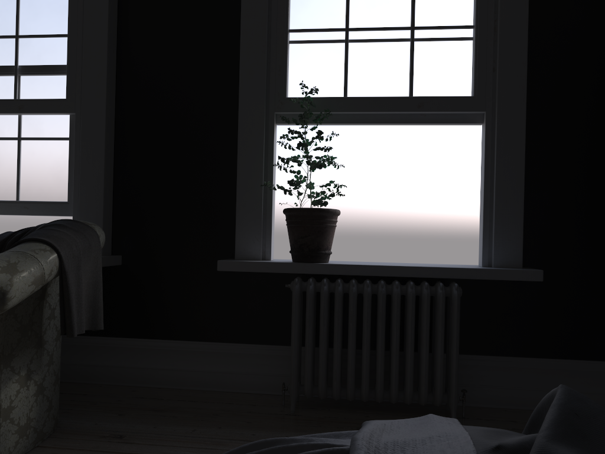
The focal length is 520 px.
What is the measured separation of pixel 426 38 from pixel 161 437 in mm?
2885

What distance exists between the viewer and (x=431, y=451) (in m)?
0.88

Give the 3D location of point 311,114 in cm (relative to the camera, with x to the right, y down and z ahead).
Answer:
(6, -78, 334)

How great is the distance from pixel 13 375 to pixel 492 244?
275cm

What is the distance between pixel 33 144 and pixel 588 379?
4.10 meters

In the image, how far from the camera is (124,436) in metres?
2.75

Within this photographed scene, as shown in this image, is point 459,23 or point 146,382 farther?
point 146,382

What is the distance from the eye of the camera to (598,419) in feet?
2.64

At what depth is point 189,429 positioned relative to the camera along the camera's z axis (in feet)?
9.45

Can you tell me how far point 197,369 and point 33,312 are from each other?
4.51 ft

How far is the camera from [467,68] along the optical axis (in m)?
3.38

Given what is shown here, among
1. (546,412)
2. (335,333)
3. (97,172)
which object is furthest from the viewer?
(97,172)

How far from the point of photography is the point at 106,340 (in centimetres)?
373

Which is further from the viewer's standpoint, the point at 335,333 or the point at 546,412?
the point at 335,333

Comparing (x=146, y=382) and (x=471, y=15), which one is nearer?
(x=471, y=15)

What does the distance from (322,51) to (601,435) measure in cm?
313

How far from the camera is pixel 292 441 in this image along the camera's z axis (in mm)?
1113

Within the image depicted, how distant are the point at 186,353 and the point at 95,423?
0.83 metres

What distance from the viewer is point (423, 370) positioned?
311cm

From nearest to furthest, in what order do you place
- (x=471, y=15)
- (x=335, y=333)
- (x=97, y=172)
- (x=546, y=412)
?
(x=546, y=412) < (x=335, y=333) < (x=471, y=15) < (x=97, y=172)

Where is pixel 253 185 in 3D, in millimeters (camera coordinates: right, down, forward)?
(-324, -342, 3478)

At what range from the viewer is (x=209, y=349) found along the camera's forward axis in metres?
3.63

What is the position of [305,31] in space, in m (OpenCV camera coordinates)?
(0.02, -1.38, 3.49)
